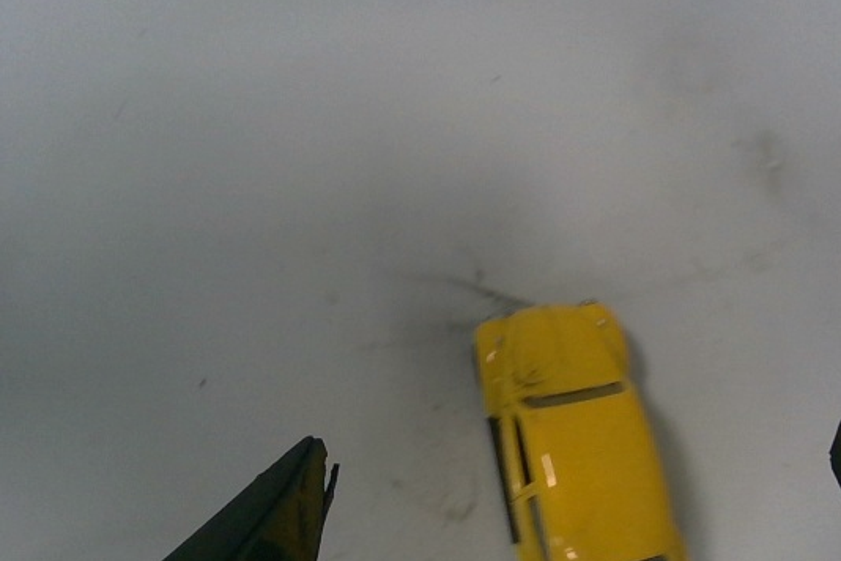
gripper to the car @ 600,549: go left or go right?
right

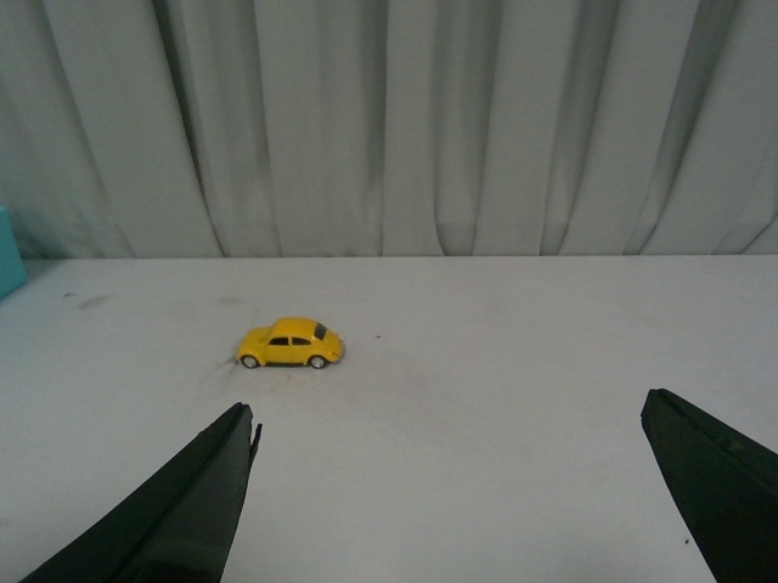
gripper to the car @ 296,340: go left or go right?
left

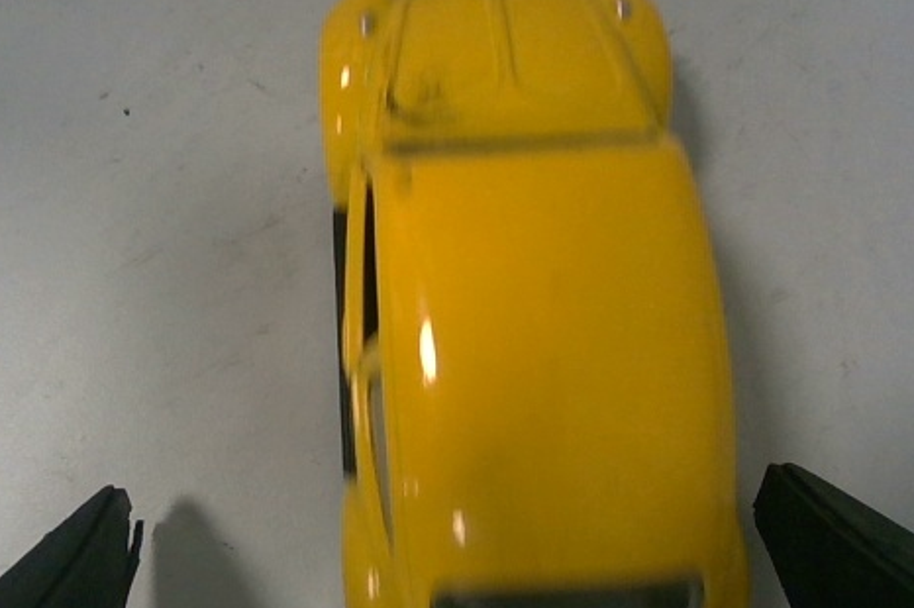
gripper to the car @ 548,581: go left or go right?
right

